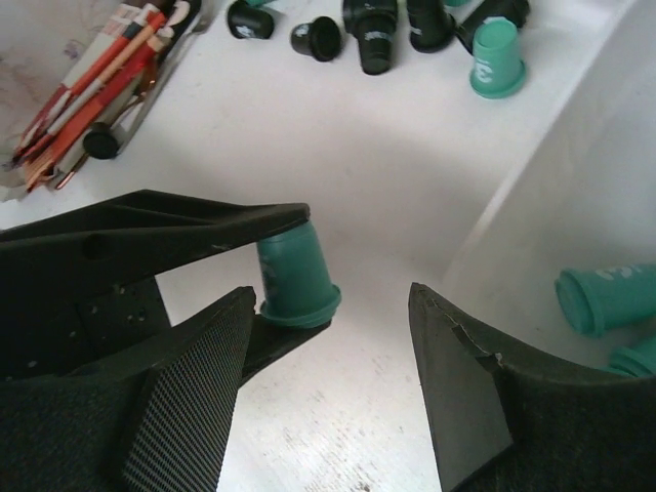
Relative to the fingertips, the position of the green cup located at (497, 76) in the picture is higher.
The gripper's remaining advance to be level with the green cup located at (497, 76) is 17.4 cm.
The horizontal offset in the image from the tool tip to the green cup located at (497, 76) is 11.5 cm right.
